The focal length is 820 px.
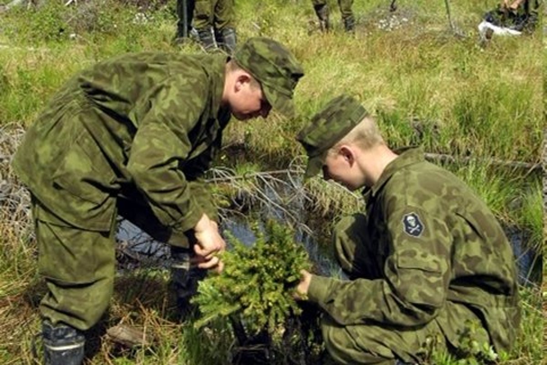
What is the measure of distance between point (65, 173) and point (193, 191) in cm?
78

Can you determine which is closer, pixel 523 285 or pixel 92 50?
pixel 523 285

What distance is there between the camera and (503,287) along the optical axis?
2.94 m

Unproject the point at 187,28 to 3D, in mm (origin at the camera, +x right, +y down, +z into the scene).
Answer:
(-1064, -1905, 10188)

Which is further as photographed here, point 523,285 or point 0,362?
point 523,285

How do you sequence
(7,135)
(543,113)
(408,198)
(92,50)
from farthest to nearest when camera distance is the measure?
1. (92,50)
2. (543,113)
3. (7,135)
4. (408,198)

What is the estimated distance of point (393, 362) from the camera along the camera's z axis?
2.88 meters

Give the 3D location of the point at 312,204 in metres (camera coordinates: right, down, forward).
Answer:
(0.28, 0.15, 5.86)

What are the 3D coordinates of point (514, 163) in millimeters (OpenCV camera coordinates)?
(1869, -146, 6371)

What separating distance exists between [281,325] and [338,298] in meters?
0.44

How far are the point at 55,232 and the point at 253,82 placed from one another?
97 cm

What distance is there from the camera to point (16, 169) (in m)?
3.31

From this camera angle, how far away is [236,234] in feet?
17.8

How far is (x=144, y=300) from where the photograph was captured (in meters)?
4.00

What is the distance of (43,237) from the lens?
3242 millimetres

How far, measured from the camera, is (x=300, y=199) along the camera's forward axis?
5785 mm

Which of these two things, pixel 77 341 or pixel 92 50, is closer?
pixel 77 341

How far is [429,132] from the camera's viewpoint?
22.1 ft

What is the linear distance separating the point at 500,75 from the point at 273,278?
213 inches

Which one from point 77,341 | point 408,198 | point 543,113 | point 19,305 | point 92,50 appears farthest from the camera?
point 92,50

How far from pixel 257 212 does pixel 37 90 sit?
2.40 m

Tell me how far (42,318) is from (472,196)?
1.76 m

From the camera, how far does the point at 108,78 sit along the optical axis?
3229 mm
